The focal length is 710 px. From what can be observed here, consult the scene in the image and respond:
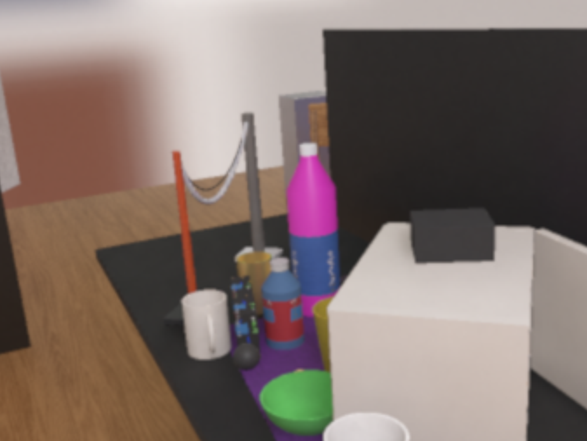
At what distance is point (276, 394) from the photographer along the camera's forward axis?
3.249 feet

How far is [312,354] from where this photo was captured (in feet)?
3.799

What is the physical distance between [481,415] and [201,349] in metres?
0.537

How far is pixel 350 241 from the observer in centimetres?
170.4

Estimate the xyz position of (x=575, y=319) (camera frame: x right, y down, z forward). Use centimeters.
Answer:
(37.9, 13.4, 94.5)

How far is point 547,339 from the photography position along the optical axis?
3.320 ft

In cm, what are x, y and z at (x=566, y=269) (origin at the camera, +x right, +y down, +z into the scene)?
(36.8, 6.6, 94.7)

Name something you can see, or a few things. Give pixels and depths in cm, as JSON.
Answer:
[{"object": "bowl", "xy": [300, 401], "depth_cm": 100.2}, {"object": "bottle", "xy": [283, 307], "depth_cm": 115.9}, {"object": "mug", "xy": [206, 325], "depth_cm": 115.1}]

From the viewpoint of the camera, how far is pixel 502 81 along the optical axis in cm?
128.4

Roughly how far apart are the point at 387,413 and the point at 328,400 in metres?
0.206

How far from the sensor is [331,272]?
1286 mm

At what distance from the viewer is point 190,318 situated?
1.154 meters

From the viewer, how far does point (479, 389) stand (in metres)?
0.754
